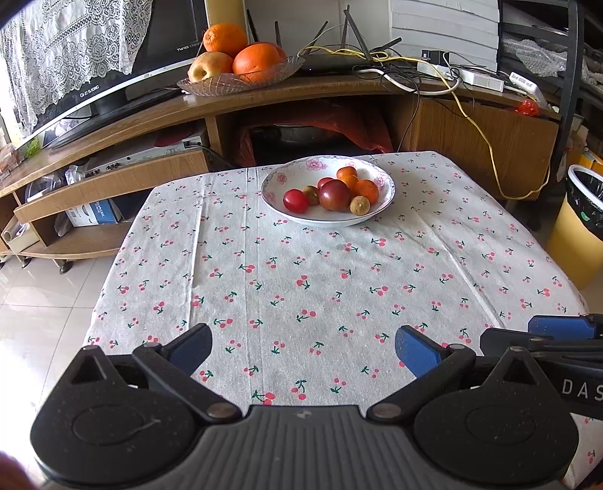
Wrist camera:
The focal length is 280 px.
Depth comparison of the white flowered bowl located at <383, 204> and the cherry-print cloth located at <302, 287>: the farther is the white flowered bowl.
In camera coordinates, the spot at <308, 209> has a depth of 14.7 inches.
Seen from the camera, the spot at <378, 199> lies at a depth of 14.3 inches.
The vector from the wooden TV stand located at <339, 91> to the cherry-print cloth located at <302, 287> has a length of 14.3 inches.
